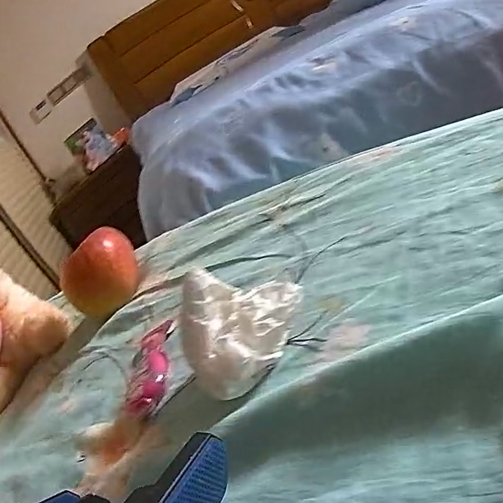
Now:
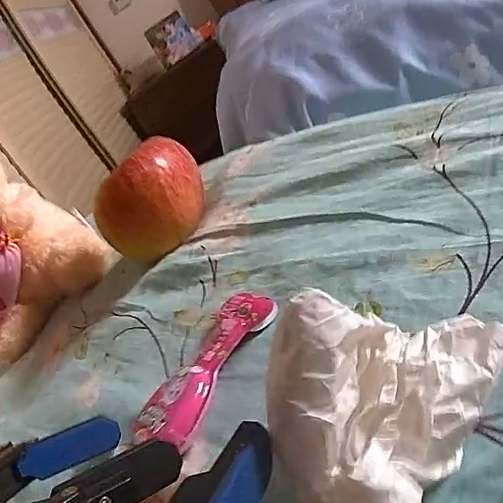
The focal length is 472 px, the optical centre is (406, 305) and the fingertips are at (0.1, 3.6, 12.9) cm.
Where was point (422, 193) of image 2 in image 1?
[273, 239]
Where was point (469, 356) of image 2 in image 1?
[274, 299]
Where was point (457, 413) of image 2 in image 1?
[270, 325]
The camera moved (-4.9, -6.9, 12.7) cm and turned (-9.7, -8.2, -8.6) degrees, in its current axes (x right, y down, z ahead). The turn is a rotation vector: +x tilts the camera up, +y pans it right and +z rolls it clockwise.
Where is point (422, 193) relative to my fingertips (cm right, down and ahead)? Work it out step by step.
In image 1: (273, 239)
Lens distortion: too large to triangulate
Depth by eye ≈ 23.3 cm
Right of the camera ≈ 0.8 cm
Down from the camera ≈ -5.7 cm
Offset = (right, down, depth) - fingertips = (0.8, -5.7, 23.3) - (0.1, 3.6, 12.9) = (0.7, -9.3, 10.4) cm
Between the fingers? no
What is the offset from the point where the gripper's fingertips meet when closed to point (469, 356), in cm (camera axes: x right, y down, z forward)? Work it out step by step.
In image 1: (274, 299)
Lens distortion: small
Without the rotation = (274, 299) rotated by (9.7, 8.2, 8.6) degrees = (351, 205)
Disparity in y = 205 - 356 = -151 px
Pixels from centre = 205 - 305 = -100 px
Depth = (focal length * move down - pixels from centre * move ahead) / disparity = (472 * (-6.9) - (-100) * 12.7) / (-151) = (-3256.8 - (-1270)) / (-151) = -1986.8 / (-151) = 13.2 cm
Right of the camera = (x - centre x) * depth / focal length = (469 - 406) * 13.2 / 472 = 1.8 cm
Down from the camera = (y - centre y) * depth / focal length = (356 - 305) * 13.2 / 472 = 1.4 cm
Offset = (right, down, depth) - fingertips = (1.8, 1.4, 13.2) - (0.1, 3.6, 12.9) = (1.7, -2.2, 0.3) cm
Between the fingers? no
